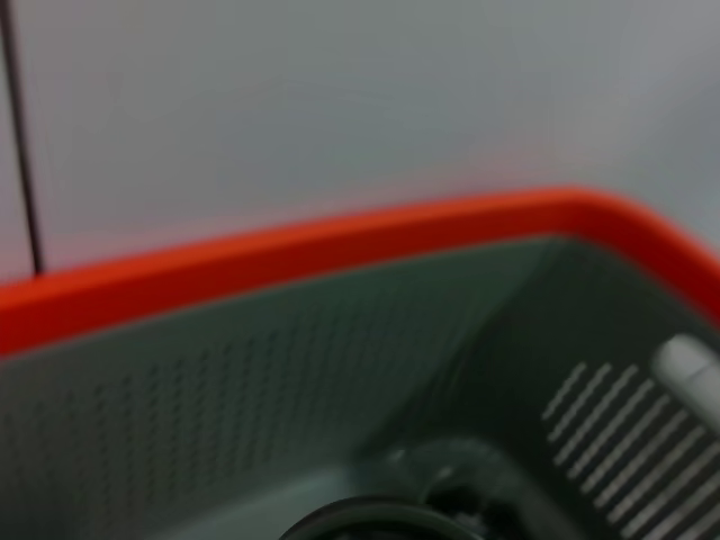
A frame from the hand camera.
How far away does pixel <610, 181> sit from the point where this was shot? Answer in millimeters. about 375 millimeters
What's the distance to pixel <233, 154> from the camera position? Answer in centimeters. about 21.3 centimeters
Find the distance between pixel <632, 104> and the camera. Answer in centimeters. about 33.0 centimeters
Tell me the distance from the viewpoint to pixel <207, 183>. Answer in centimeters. about 21.6 centimeters
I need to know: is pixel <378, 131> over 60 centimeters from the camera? nope
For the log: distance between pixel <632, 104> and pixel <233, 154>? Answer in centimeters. about 21.1 centimeters
